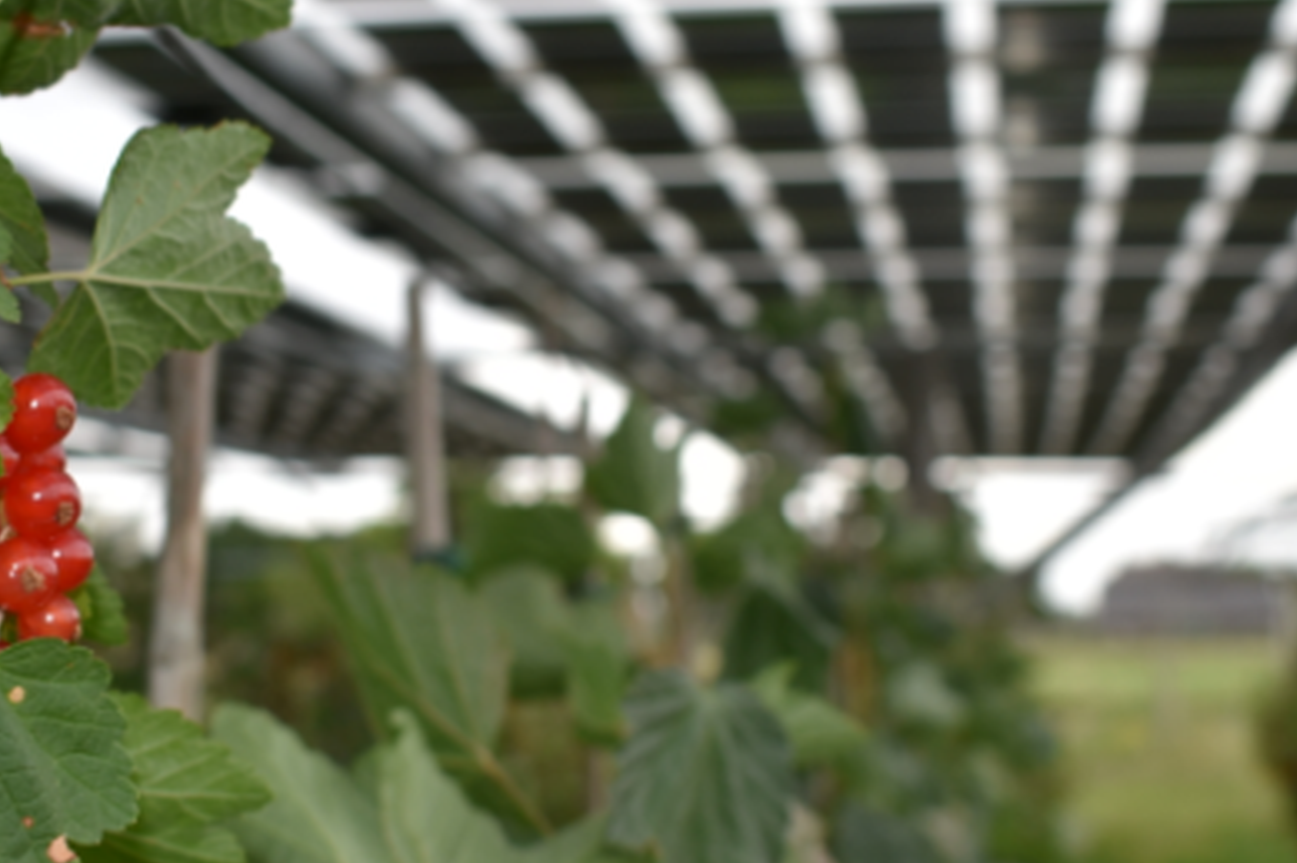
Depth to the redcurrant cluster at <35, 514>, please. 27.2 centimetres
